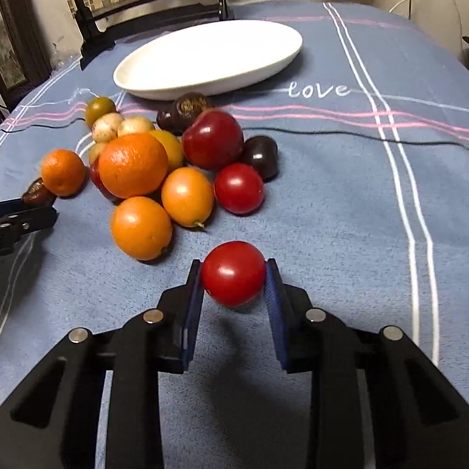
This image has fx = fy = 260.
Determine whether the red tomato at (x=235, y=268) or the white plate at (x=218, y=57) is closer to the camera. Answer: the red tomato
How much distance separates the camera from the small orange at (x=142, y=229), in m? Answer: 0.140 metres
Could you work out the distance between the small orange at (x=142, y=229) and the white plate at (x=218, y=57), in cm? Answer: 29.0 centimetres
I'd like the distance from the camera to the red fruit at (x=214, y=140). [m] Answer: 0.157 metres
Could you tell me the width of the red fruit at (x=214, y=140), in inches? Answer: 1.5 inches
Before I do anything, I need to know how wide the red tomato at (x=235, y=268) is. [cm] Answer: 2.9 centimetres
